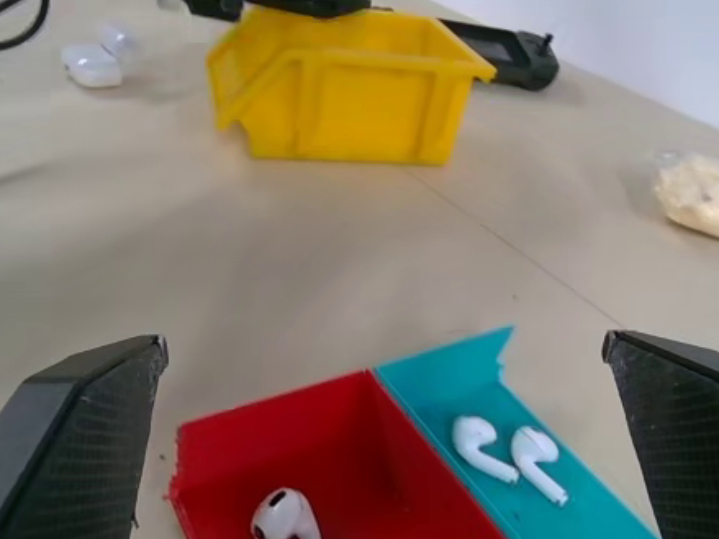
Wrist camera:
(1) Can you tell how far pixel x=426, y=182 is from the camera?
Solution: Approx. 47.1cm
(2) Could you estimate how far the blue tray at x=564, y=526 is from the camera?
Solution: Approx. 24.1cm
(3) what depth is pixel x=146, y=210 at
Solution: Approx. 36.9cm
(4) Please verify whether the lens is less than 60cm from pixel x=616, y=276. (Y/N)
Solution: Y
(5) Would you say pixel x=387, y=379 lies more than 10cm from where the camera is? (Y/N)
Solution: Y
